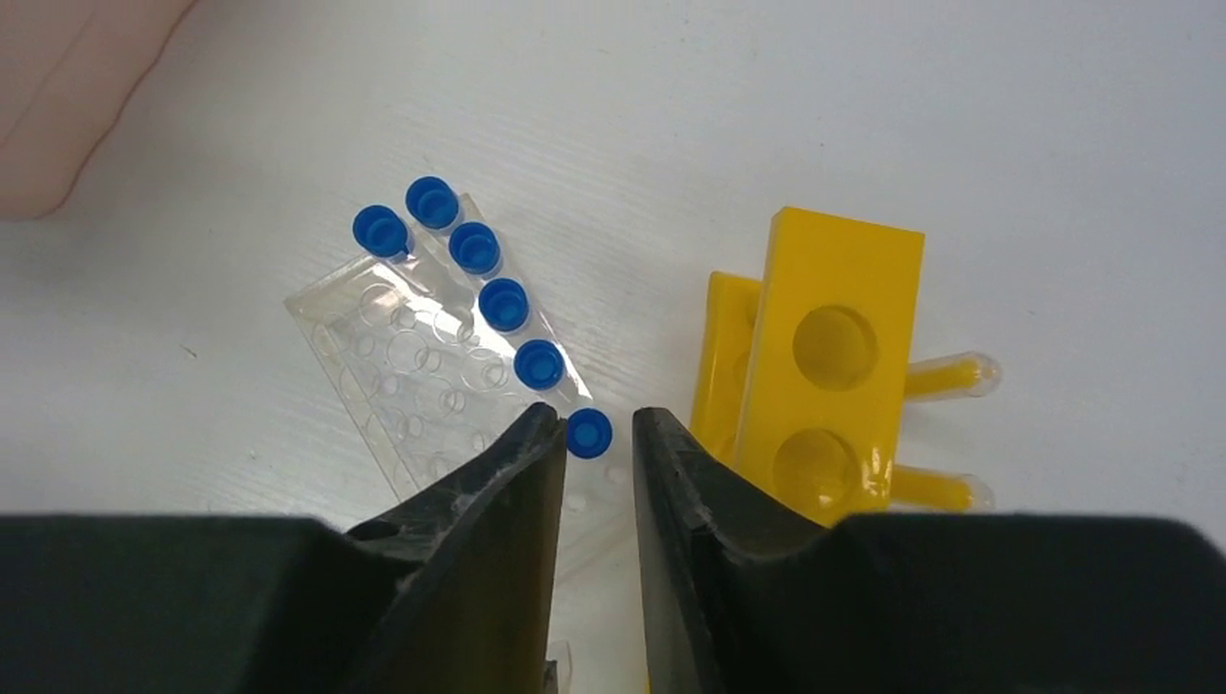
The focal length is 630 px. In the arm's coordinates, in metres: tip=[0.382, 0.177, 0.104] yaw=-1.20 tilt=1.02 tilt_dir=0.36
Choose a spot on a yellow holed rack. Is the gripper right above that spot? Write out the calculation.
Yellow holed rack: pixel (806, 376)
Spot straight below the gripper: (597, 421)
Offset right in the picture ≈ 0.054 m
Offset up in the picture ≈ 0.012 m
Picture right, in the arm's axes = (cos(yaw), sin(yaw)) = (cos(-1.20), sin(-1.20)) = (0.362, -0.932)
Picture up, in the arm's axes = (-sin(yaw), cos(yaw)) = (0.932, 0.362)
Move = offset right * picture right + offset up * picture up = 0.054 * (0.362, -0.932) + 0.012 * (0.932, 0.362) = (0.031, -0.046) m
New position = tip + move = (0.382, 0.177) + (0.031, -0.046) = (0.413, 0.131) m
Length of the move = sqrt(0.031^2 + (-0.046)^2) = 0.055 m
Lined up (within 0.02 m)? 0.055 >= 0.02, so no
